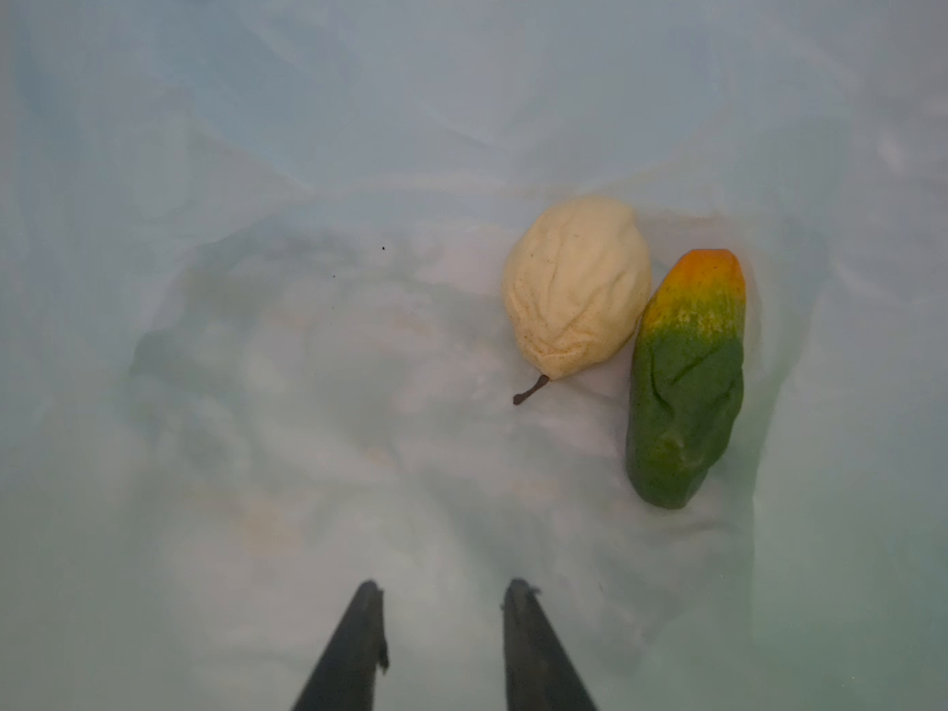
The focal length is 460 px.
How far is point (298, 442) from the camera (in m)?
0.218
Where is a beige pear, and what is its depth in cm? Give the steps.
Pixel: (573, 287)
Edges: (505, 305), (650, 289)
Span in the image = √((650 - 505)² + (305 - 289)²) = 146 px
Real span ≈ 6.8 cm
Depth = focal length · real span / span in the image = 460 · 6.8 / 146 = 21.4 cm
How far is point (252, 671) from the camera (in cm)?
16.5
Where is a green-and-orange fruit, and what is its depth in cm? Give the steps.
Pixel: (683, 383)
Edges: (678, 508), (697, 250)
Span in the image = √((697 - 678)² + (508 - 250)²) = 259 px
Real span ≈ 11.9 cm
Depth = focal length · real span / span in the image = 460 · 11.9 / 259 = 21.1 cm
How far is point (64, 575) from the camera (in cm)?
18.3
